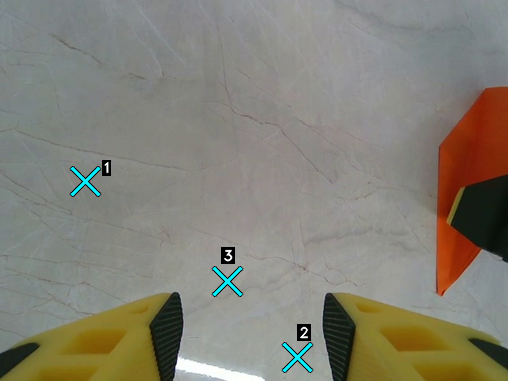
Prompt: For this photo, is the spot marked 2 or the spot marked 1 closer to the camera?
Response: spot marked 1

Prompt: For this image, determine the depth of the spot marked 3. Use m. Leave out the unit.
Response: 0.199

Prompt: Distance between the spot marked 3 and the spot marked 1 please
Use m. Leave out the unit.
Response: 0.102

